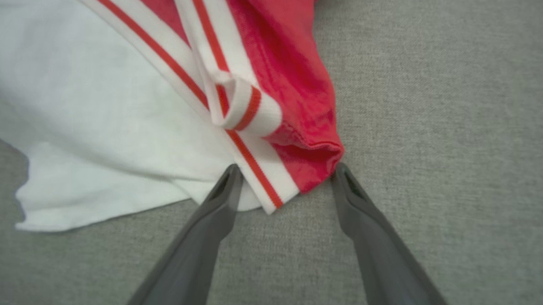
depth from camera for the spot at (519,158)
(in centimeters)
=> Depth: 9.4 centimeters.
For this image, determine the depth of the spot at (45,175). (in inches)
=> I'd say 4.2 inches.
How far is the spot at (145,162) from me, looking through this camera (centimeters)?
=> 9.9 centimeters.
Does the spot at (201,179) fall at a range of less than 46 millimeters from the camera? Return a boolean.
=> false
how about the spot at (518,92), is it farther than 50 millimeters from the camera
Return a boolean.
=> true
